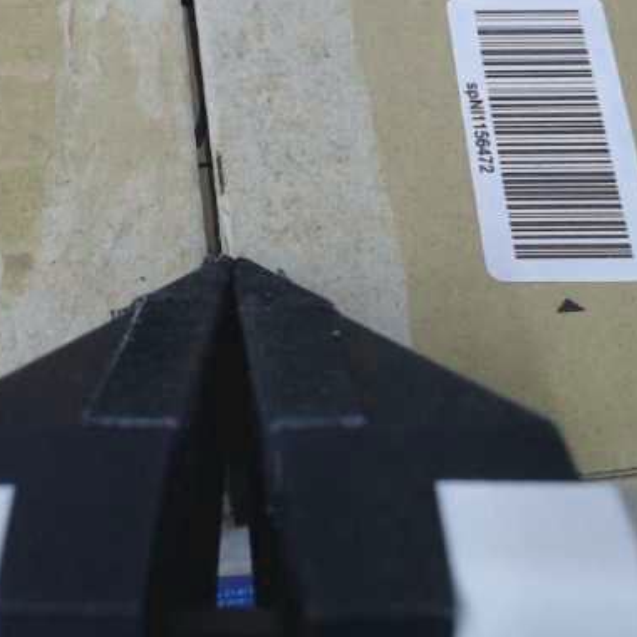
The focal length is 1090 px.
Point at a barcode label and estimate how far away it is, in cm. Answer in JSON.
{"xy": [555, 126], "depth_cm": 18.2}
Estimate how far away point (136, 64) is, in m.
0.188
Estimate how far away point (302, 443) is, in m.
0.094
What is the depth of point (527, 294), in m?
0.168
